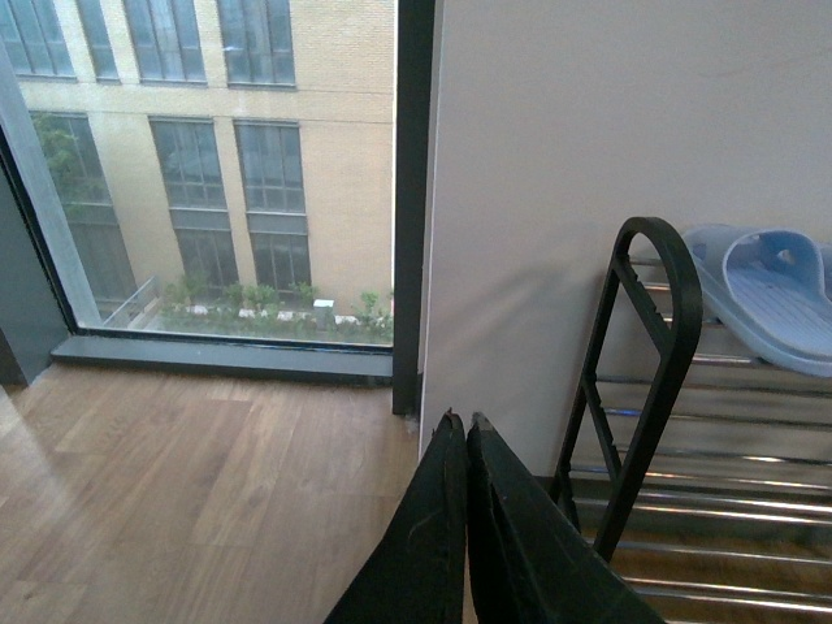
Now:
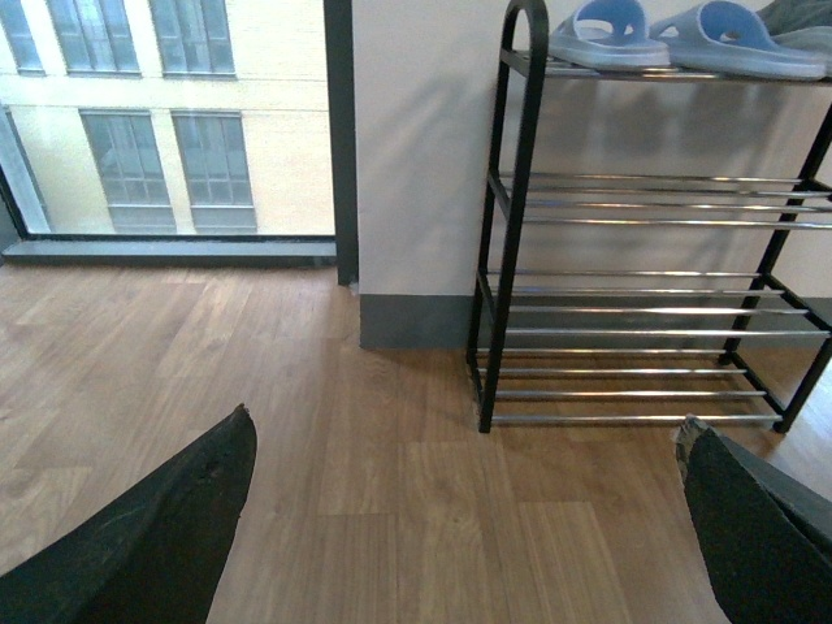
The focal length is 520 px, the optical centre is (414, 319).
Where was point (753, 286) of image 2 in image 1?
hidden
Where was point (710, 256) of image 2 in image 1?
hidden
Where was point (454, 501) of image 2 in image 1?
hidden
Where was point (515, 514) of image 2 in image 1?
hidden
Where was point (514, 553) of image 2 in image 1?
hidden
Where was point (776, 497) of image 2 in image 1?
on the gripper
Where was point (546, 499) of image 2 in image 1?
hidden
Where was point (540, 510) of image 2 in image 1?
hidden
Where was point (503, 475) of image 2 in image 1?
hidden
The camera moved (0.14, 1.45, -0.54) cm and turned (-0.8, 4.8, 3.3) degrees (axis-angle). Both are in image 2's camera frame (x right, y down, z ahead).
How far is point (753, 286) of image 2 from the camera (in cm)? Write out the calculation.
In image 1: hidden, so can't triangulate
Depth by eye ≈ 88.9 cm
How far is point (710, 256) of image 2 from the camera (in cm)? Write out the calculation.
In image 1: hidden, so can't triangulate
Depth by eye ≈ 87.5 cm
